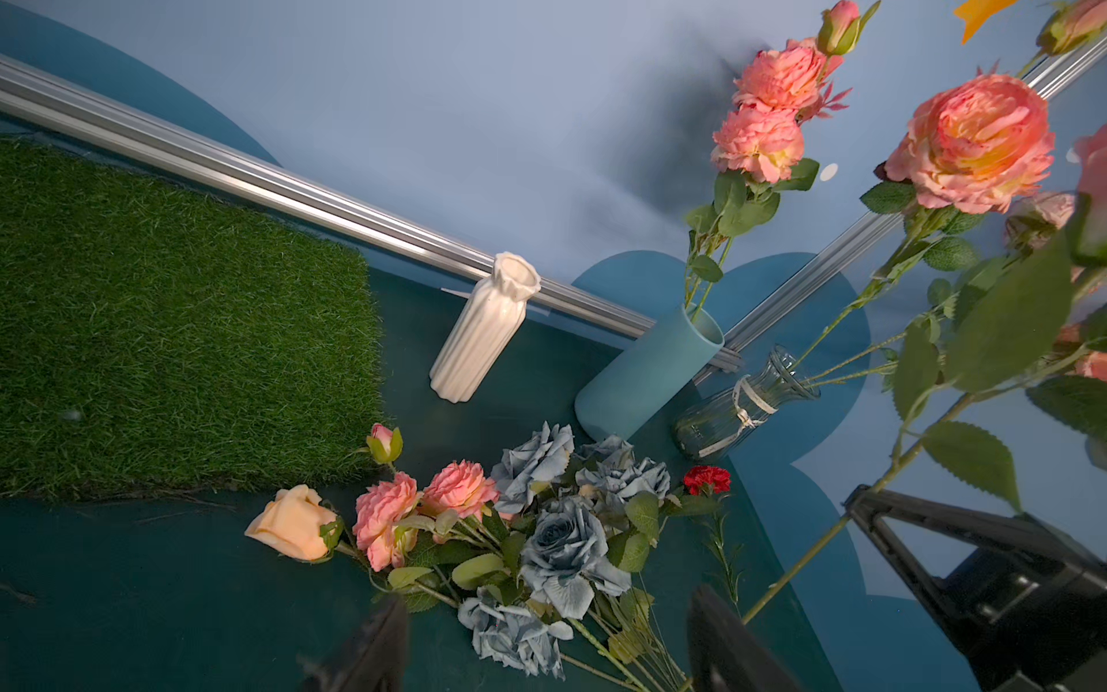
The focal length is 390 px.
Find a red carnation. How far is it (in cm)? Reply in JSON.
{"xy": [712, 477], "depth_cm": 58.7}
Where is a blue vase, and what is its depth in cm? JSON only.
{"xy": [640, 380], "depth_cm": 49.0}
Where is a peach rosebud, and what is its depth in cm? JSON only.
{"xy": [290, 520], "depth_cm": 27.5}
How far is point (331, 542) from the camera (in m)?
0.291
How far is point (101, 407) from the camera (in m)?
0.276
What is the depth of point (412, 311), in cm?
49.8
